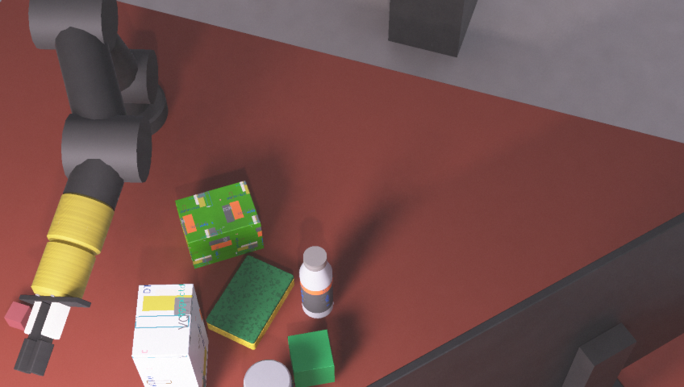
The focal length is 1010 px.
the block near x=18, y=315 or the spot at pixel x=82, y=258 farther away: block near x=18, y=315
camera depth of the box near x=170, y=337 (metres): 1.18
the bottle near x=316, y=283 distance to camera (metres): 1.29
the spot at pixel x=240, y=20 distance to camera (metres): 2.68
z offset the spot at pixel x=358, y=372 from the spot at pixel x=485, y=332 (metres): 0.47
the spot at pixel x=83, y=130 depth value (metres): 1.17
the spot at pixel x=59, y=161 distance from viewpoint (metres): 1.52
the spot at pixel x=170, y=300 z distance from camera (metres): 1.21
